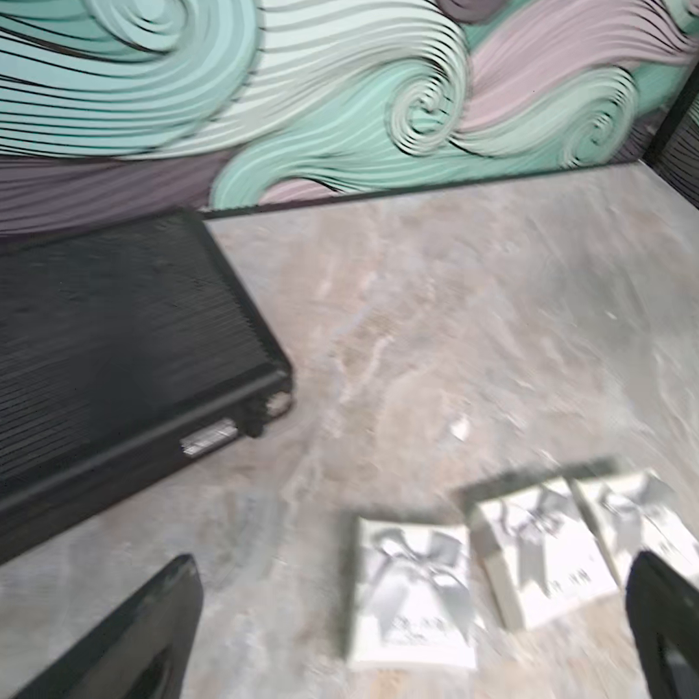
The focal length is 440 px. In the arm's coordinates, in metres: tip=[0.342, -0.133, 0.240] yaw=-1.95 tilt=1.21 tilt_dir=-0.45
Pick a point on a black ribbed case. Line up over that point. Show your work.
Black ribbed case: pixel (0, 393)
Spot straight below the gripper: (356, 671)
Gap right in the image ≈ -0.234 m
Gap up in the image ≈ 0.125 m
Image right, in the arm's axes = (cos(yaw), sin(yaw)) = (cos(-1.95), sin(-1.95)) = (-0.370, -0.929)
Image up, in the arm's axes = (-sin(yaw), cos(yaw)) = (0.929, -0.370)
Move = gap right × image right + gap up × image up = -0.234 × (-0.370, -0.929) + 0.125 × (0.929, -0.370) = (0.203, 0.171) m
Target = tip + move = (0.342, -0.133) + (0.203, 0.171) = (0.545, 0.038) m
Distance to move = √(0.203² + 0.171²) = 0.265 m
Already lined up (within 0.02 m)? 0.265 ≥ 0.02, so no
